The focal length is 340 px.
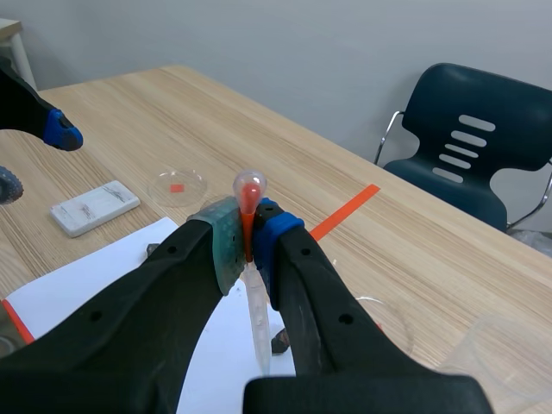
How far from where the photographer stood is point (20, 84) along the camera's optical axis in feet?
0.828

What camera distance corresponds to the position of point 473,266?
498 mm

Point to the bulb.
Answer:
(248, 185)

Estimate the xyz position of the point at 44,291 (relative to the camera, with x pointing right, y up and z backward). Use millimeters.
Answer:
(-269, -99, -378)

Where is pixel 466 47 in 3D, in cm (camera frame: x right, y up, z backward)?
(58.9, 50.5, -106.2)

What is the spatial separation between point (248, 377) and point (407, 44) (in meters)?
1.117

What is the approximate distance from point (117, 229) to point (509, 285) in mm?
560

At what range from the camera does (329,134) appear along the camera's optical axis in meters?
1.356

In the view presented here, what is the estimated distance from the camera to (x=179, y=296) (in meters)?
0.084

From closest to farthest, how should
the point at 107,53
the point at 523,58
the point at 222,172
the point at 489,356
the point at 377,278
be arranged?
the point at 489,356, the point at 377,278, the point at 222,172, the point at 523,58, the point at 107,53

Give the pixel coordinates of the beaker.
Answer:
(509, 354)

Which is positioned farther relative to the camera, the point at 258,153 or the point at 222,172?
the point at 258,153

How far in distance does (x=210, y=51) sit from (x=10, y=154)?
84.4cm

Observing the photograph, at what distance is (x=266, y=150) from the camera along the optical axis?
0.662m

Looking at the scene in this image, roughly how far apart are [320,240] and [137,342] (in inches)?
17.34

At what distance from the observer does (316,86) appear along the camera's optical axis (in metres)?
1.238

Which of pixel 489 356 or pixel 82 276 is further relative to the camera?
pixel 82 276

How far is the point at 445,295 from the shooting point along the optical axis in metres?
0.452

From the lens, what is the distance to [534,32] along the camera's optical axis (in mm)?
1002
